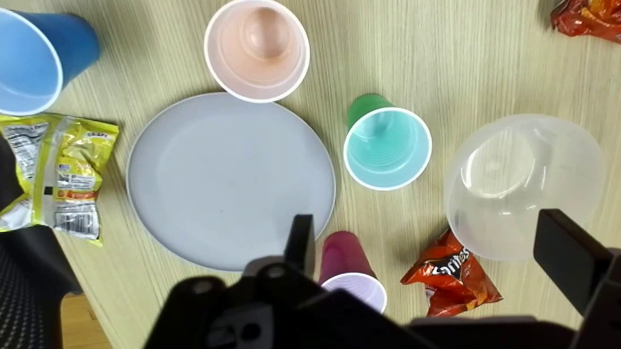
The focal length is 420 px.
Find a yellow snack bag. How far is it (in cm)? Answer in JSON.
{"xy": [62, 144], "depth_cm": 47.4}
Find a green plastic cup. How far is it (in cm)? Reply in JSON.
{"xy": [387, 144], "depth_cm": 51.6}
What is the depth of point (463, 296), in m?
0.598
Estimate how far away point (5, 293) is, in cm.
75.4
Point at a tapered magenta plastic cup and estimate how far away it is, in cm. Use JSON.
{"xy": [347, 273], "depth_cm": 48.6}
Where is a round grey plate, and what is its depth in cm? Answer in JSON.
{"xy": [231, 168], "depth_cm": 54.0}
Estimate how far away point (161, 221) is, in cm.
56.1
